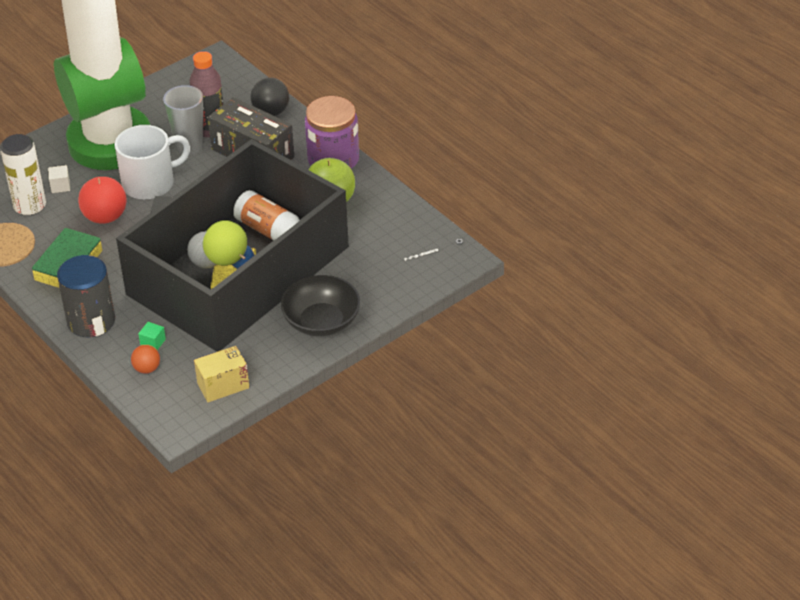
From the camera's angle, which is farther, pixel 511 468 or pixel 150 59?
pixel 150 59

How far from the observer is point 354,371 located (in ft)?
12.961

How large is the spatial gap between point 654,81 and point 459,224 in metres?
0.717

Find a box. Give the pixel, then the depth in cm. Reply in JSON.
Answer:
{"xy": [221, 374], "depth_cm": 271.2}

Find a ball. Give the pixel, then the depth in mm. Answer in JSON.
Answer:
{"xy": [270, 96], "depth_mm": 3164}

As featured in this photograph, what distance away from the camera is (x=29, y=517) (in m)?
3.686

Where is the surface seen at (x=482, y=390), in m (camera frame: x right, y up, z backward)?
(0.173, -0.189, -3.904)

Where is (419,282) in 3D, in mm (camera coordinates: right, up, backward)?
(30, 27, -2911)

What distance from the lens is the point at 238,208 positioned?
9.781 ft

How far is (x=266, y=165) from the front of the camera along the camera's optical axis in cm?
298.0

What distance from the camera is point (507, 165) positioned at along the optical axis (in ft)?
14.497

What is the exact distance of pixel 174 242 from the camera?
292.8 cm

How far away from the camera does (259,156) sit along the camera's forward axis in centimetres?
297.9

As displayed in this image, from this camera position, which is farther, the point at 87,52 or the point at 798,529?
the point at 798,529

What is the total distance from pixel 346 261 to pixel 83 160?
503mm

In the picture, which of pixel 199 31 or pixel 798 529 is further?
pixel 199 31

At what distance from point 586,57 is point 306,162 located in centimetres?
175.0

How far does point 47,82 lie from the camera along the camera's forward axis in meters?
4.685

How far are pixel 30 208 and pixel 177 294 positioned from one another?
0.383 meters
